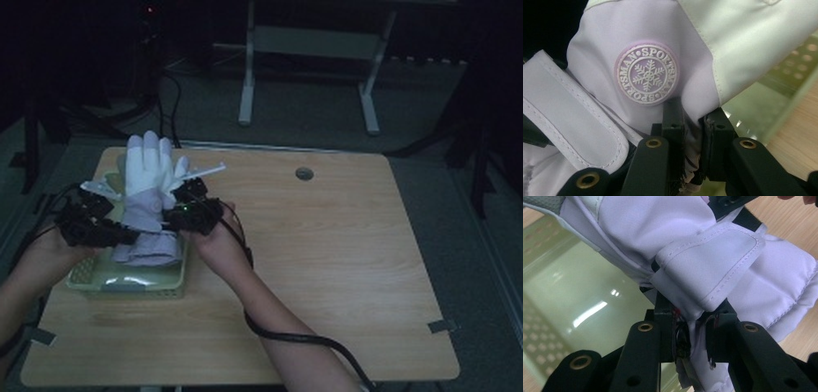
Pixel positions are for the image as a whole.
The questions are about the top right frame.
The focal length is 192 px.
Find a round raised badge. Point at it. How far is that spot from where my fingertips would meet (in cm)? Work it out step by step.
Where the fingertips would meet: pixel (685, 116), depth ≈ 11.2 cm
Round raised badge: pixel (647, 73), depth ≈ 8.3 cm
Ahead = object depth - fingertip depth = 8.3 - 11.2 = -2.9 cm
Right of the fingertips ≈ -1.9 cm
Down from the fingertips ≈ -2.0 cm
Total distance = √(ahead² + right² + down²) = √((-2.9)² + (-1.9)² + (-2.0)²) = 4.0 cm
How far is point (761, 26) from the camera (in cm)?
7.8
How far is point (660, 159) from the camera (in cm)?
6.1
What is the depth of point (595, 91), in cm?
8.8
